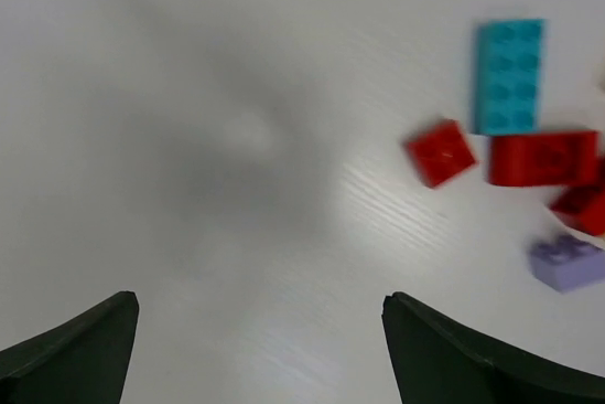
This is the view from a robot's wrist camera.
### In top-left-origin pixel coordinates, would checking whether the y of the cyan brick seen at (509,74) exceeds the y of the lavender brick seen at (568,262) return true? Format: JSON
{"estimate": "no"}

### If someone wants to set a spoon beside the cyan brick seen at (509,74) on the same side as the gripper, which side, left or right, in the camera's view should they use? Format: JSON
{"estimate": "left"}

